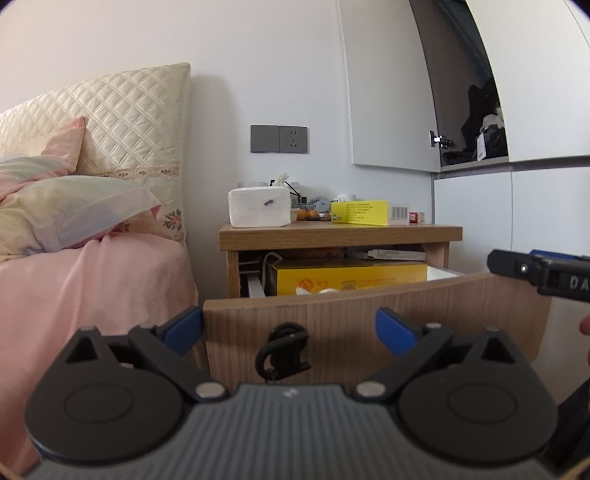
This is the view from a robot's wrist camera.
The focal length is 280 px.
* **measured depth of the spot at pixel column 179, row 28:** 65.4cm
* **measured depth of the spot at pixel column 127, row 38:** 61.3cm
* **front-most of the spot at pixel column 168, row 213, the spot at pixel column 82, row 348:** the spot at pixel column 82, row 348
* **the spot at pixel column 176, row 74 z distance from camera:** 60.8cm
* **the spot at pixel column 392, row 269/the spot at pixel column 140, row 456 farther from lens:** the spot at pixel column 392, row 269
* **true distance the spot at pixel column 392, row 269 to the spot at pixel column 140, row 456:** 43.4cm
